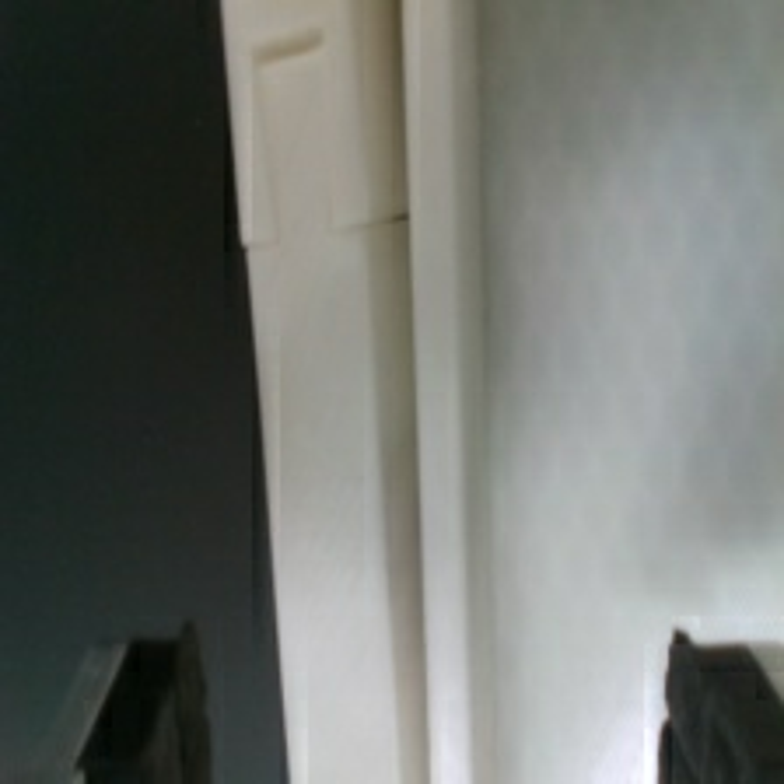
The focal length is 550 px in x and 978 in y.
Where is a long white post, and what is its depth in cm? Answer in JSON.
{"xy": [334, 526], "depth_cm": 8.8}
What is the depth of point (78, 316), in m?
0.136
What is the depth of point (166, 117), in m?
0.123
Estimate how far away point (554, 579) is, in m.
0.106
